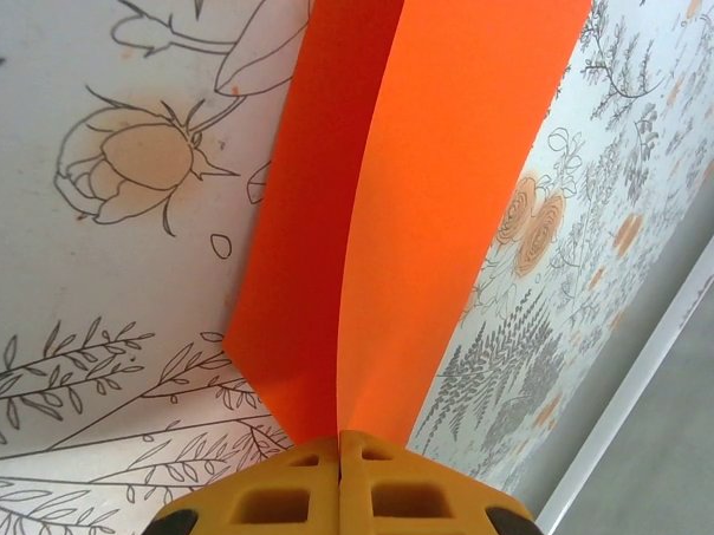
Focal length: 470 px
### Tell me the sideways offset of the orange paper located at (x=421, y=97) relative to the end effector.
My estimate is 15 mm right.

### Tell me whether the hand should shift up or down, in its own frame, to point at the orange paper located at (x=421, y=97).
Move the gripper up.

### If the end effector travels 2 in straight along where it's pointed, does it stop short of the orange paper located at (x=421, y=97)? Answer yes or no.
no

